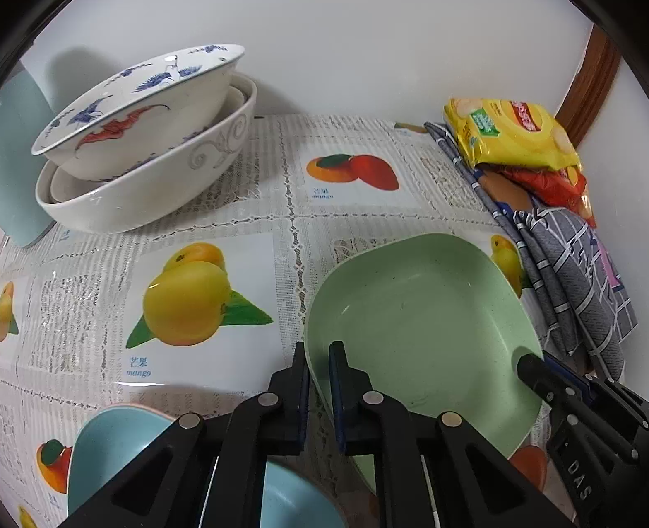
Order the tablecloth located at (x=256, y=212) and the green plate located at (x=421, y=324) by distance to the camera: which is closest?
the green plate

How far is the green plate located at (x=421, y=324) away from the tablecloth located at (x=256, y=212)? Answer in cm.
13.1 centimetres

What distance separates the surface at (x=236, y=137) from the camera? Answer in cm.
14.0 centimetres

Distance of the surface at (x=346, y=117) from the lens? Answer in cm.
27.9 centimetres

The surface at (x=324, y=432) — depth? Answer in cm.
10.8 centimetres

